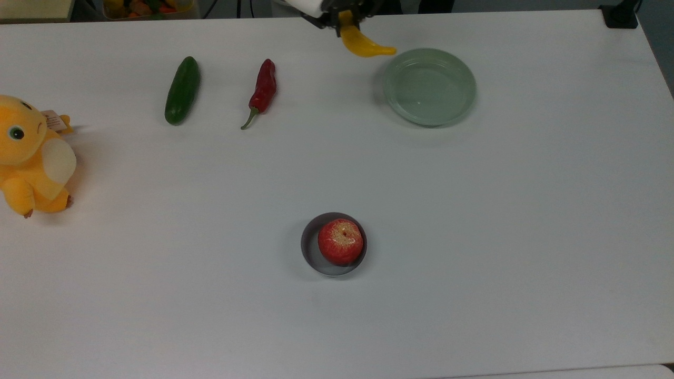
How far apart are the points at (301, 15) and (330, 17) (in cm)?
4.5
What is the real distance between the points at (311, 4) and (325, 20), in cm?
16.9
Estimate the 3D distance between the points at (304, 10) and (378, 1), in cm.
16.6
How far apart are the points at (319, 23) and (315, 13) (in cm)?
15.0
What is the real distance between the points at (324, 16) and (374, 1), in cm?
8.7
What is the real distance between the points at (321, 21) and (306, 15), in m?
0.037
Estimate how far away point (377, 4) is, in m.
0.727
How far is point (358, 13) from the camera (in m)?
0.735
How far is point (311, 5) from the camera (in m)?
0.595
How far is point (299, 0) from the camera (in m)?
0.598
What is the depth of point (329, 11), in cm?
71.6
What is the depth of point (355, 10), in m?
0.725
